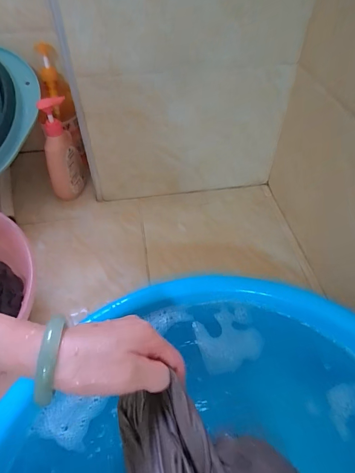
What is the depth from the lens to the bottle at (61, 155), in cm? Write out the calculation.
Edges: (47, 97), (73, 199)
Physical span across the view ~ 22.8 cm
Span in pixels = sqrt((73 - 47)**2 + (199 - 97)**2) = 105 px
Focal length ~ 330 px
Distance = focal length * physical span / span in pixels = 330 * 22.8 / 105 = 71.7 cm
